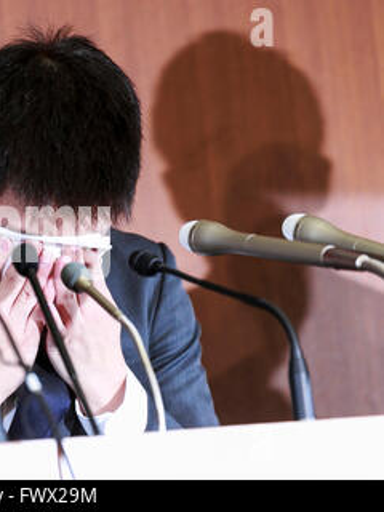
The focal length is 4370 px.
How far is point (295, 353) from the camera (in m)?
4.00
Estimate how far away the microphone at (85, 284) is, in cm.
404.1
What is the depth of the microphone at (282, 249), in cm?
405.0
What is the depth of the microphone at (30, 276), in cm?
403.9
